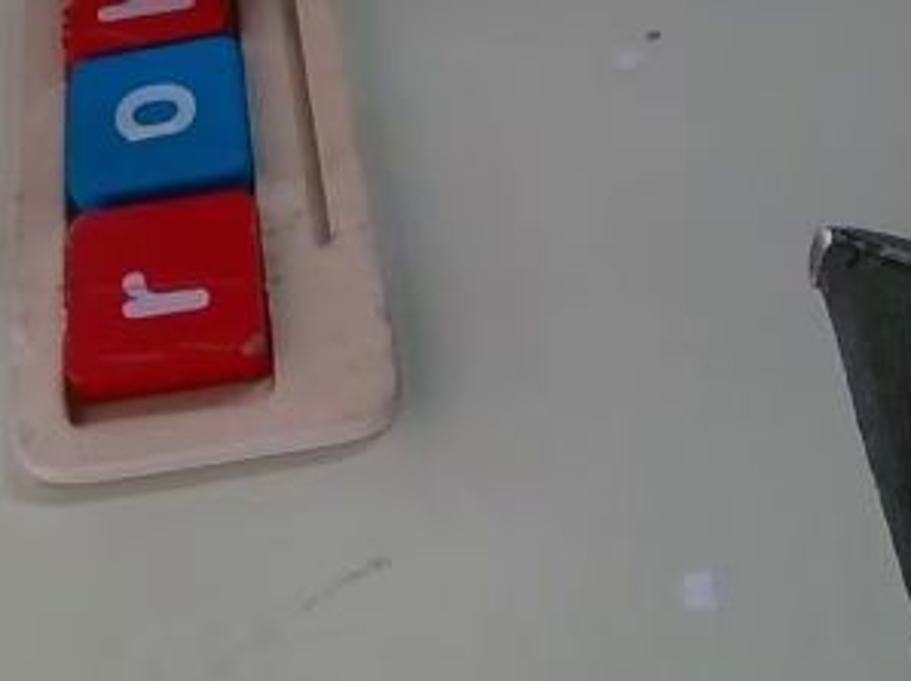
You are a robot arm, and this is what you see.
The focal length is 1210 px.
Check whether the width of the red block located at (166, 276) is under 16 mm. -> No
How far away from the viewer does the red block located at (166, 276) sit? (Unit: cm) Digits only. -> 18.1
